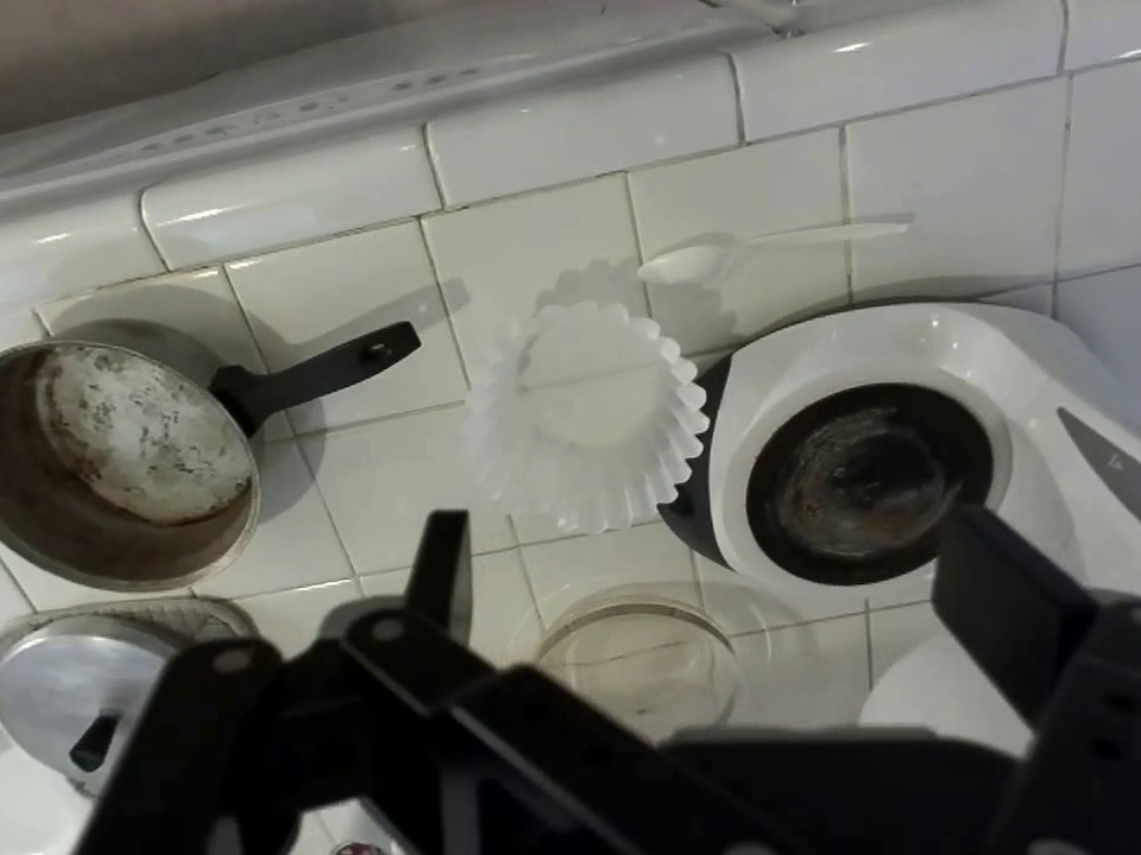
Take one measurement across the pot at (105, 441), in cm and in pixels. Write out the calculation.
Real span ≈ 14.9 cm
Edge pixels: (180, 586), (182, 333)
Span in pixels = sqrt((182 - 180)^2 + (586 - 333)^2) = 253 px
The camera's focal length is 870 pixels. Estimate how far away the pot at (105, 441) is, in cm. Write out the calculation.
Depth = focal length * real span / span in pixels = 870 * 14.9 / 253 = 51.2 cm
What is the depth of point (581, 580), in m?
0.59
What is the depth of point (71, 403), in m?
0.51
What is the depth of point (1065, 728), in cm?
8.8
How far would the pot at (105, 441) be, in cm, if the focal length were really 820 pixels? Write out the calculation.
Depth = focal length * real span / span in pixels = 820 * 14.9 / 253 = 48.3 cm
